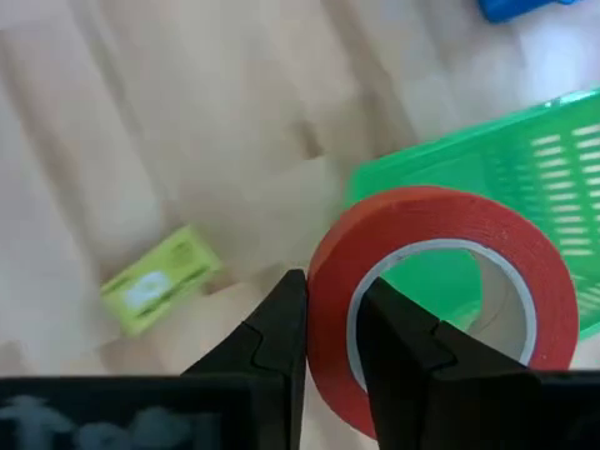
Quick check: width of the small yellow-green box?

About 2.5 centimetres

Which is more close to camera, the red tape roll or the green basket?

The red tape roll

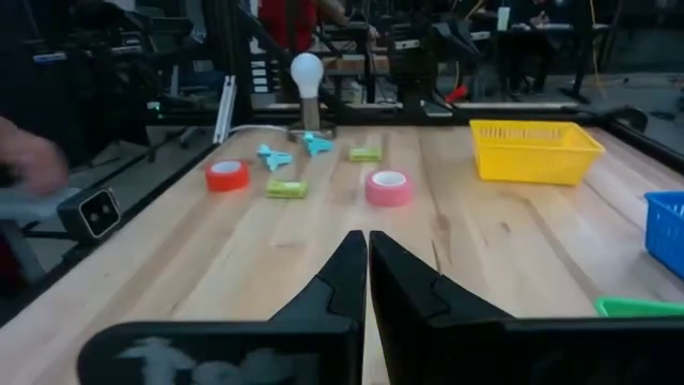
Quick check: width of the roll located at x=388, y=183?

About 5.8 centimetres

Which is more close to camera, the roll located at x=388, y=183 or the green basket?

The green basket

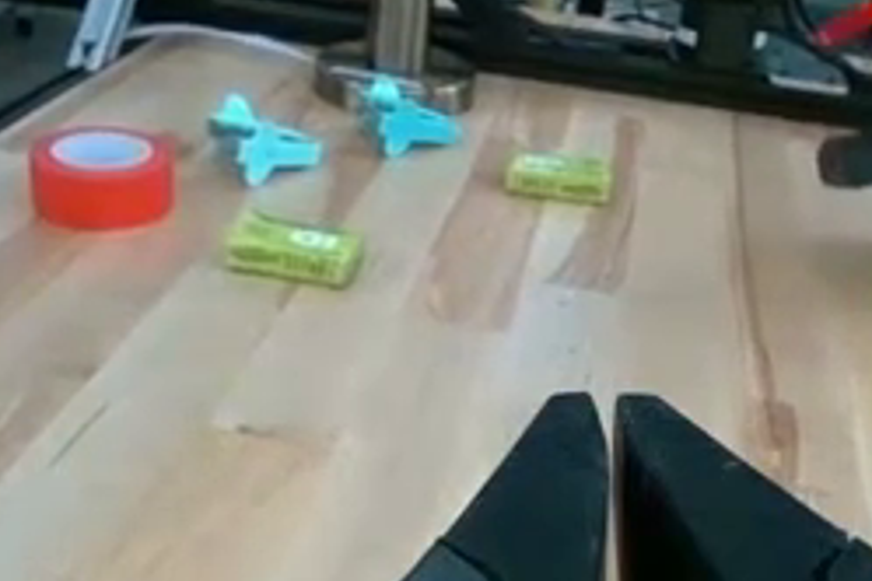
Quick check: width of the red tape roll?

About 5.7 centimetres

